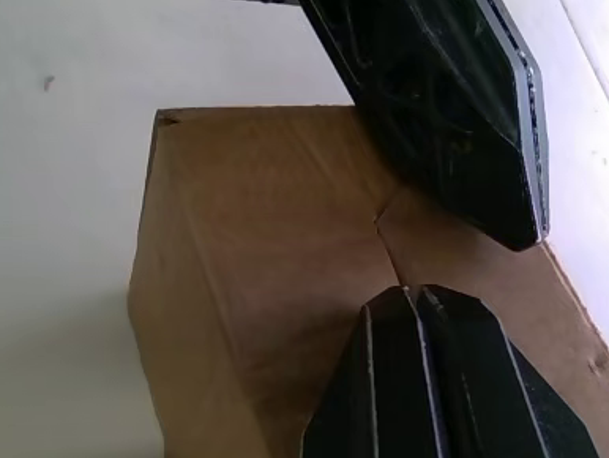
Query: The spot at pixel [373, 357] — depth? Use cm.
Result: 8.0
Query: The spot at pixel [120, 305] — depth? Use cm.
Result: 14.9
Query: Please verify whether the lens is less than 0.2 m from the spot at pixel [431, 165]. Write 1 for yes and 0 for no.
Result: 1
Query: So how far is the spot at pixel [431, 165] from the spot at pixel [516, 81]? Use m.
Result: 0.020
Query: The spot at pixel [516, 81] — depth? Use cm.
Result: 10.1
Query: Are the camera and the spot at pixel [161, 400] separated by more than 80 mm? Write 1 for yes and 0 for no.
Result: 1
